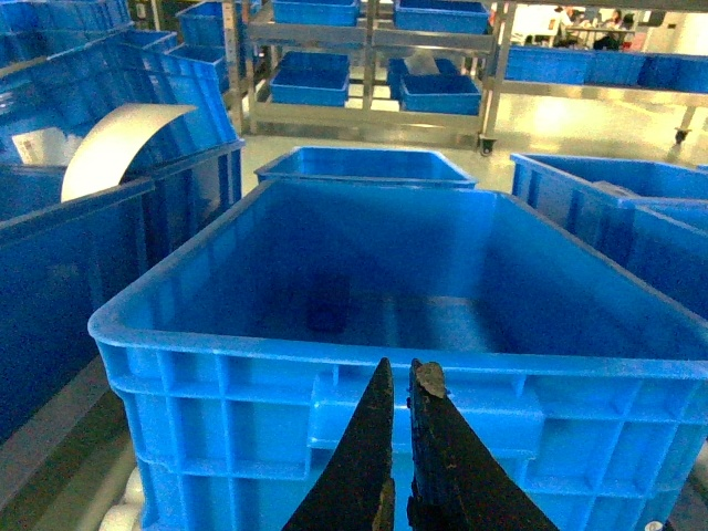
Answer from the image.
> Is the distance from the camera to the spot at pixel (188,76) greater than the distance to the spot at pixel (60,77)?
yes
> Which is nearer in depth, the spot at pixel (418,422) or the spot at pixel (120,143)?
Should be the spot at pixel (418,422).
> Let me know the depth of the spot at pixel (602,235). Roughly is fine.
Depth: 63 centimetres.
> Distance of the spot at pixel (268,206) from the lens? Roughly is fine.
Approximately 54 centimetres.
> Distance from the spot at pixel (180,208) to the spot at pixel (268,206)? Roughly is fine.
Around 23 centimetres, point to point.
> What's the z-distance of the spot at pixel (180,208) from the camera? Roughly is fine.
Its depth is about 69 centimetres.
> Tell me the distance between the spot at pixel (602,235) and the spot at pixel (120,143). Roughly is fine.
It's about 64 centimetres.
